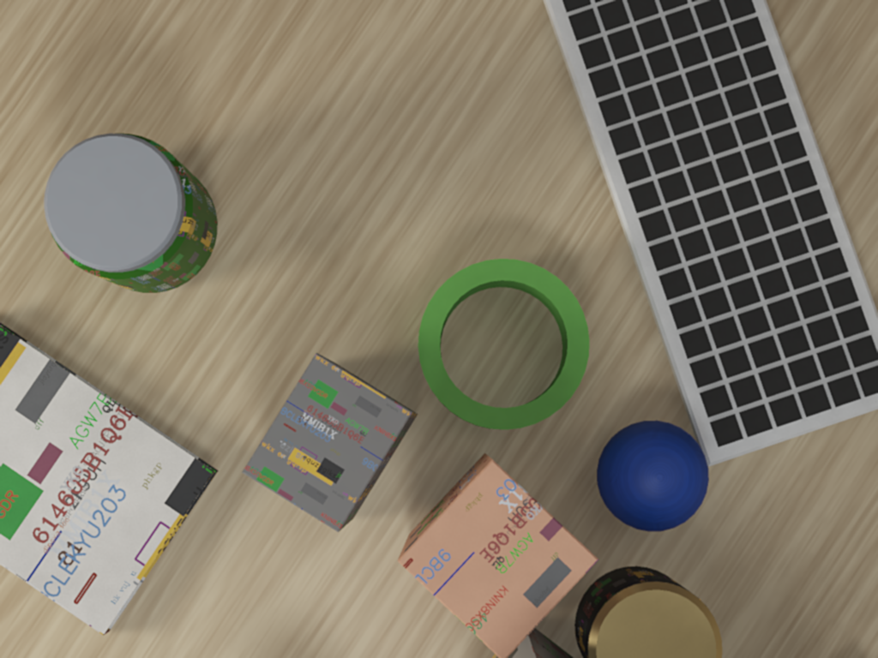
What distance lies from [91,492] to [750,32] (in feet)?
1.625

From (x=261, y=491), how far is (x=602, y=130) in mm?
308

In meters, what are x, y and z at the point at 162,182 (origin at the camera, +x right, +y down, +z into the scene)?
(-0.153, -0.081, 0.898)

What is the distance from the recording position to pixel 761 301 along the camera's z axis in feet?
3.276

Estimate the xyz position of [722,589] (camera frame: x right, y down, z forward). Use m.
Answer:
(0.175, 0.161, 1.002)

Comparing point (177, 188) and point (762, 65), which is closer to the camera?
point (177, 188)

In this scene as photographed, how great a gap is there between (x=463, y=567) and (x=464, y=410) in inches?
6.97

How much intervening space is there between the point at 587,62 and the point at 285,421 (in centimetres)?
30.5

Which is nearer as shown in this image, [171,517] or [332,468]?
[332,468]

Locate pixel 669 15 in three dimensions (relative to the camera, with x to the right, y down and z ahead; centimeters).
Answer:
(14.3, -19.4, 100.7)

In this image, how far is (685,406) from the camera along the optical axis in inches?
39.51

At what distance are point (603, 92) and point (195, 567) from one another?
38.7 cm

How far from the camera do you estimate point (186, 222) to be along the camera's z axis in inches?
36.03

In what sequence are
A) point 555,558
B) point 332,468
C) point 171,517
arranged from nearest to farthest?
1. point 555,558
2. point 332,468
3. point 171,517

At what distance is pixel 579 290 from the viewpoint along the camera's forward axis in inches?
39.92

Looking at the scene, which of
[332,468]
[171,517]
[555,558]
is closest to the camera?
[555,558]

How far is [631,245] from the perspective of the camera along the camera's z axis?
1.003 metres

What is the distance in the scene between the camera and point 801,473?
100.6 centimetres

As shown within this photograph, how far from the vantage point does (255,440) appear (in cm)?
101.0

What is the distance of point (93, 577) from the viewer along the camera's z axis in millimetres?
989

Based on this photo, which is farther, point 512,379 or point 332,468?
point 512,379

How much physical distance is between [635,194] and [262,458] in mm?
292

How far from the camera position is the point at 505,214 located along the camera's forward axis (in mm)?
1017
